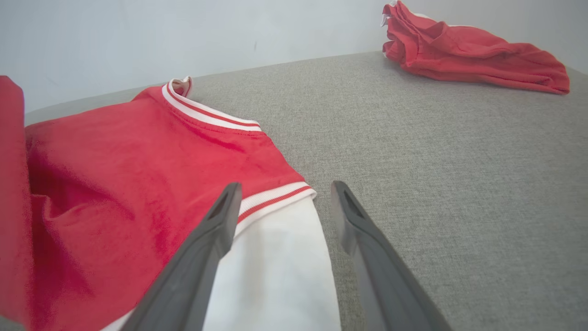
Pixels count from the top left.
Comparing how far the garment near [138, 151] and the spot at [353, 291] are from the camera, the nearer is the spot at [353, 291].
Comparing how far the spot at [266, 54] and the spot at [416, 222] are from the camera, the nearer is the spot at [416, 222].
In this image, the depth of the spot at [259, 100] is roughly 26 centimetres.
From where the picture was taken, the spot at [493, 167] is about 15 centimetres away.
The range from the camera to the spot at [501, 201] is 13 centimetres.
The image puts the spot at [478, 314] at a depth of 10 centimetres.
